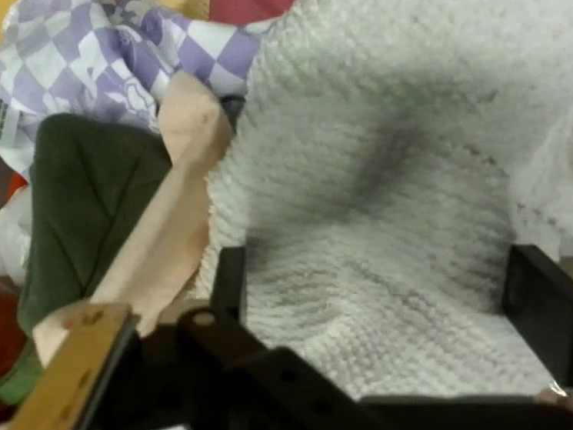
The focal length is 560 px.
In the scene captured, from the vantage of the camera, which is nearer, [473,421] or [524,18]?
[473,421]

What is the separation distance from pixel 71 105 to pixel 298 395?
16.1cm

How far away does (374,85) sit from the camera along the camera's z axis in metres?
0.149

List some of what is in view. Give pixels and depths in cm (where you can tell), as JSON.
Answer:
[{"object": "towel", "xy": [382, 206]}, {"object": "checkered purple cloth", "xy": [97, 53], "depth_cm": 20.1}]

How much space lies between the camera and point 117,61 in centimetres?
20.0

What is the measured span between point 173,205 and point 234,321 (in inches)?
2.46

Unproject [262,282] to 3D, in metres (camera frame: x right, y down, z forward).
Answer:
(-0.007, 0.019, 0.160)

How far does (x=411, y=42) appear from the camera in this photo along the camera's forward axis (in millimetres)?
145

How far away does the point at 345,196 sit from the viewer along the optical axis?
0.159m

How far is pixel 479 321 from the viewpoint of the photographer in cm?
15.6

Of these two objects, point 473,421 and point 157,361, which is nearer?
point 473,421

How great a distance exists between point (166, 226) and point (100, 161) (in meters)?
0.044

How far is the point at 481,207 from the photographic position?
0.492 ft

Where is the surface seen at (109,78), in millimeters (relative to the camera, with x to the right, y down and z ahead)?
(-63, -49, 201)

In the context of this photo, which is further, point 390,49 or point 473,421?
point 390,49

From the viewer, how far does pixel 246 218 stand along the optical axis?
0.159 metres

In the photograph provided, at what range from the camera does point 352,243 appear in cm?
16.1

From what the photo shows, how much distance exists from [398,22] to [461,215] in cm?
5.3
